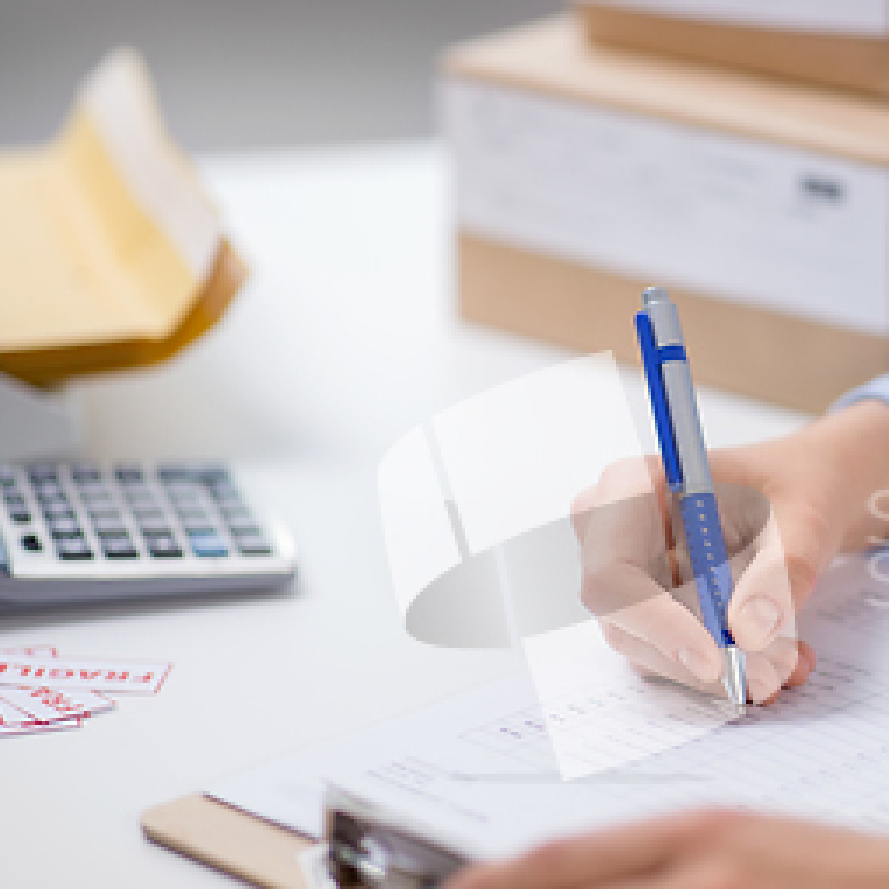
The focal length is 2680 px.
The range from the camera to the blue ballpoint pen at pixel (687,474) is 0.826 m.
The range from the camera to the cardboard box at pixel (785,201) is 1.061 m.
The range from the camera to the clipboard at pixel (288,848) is 0.745 m.
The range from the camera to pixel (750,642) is 0.809 m.
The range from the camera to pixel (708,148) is 1.078 m.
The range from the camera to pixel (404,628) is 0.879 m.
